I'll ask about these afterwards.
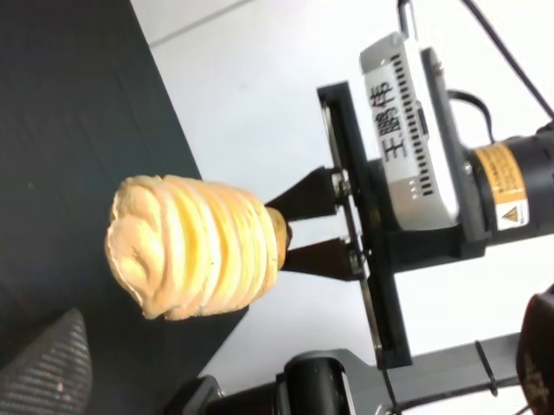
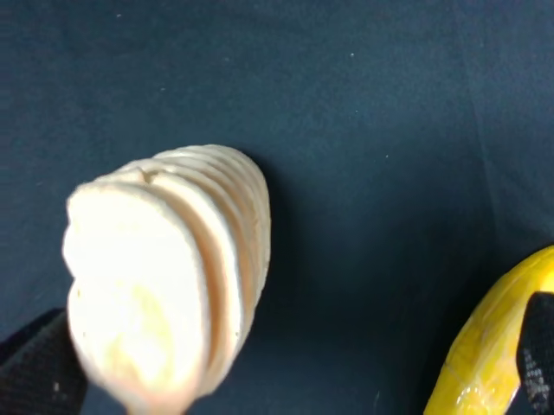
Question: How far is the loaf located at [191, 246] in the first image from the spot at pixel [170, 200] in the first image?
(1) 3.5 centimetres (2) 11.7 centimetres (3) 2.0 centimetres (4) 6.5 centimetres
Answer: 3

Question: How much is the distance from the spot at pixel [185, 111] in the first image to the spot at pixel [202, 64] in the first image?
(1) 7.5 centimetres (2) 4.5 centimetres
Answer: 1

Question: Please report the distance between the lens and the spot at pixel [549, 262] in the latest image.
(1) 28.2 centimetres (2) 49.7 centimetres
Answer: 1

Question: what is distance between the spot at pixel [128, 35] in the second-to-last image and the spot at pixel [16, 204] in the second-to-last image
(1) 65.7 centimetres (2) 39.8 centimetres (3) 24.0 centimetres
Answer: 2

